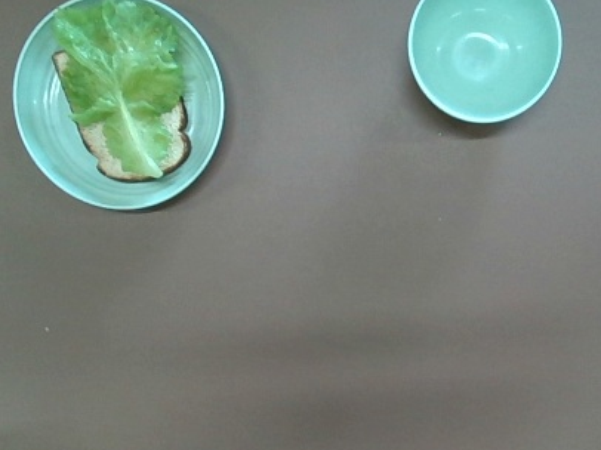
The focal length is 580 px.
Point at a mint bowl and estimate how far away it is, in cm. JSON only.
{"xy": [483, 39], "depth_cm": 53.6}
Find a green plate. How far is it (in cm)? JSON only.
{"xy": [56, 148], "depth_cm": 55.1}
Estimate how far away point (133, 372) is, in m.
0.592
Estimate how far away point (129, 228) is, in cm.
57.4
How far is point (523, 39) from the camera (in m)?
0.530
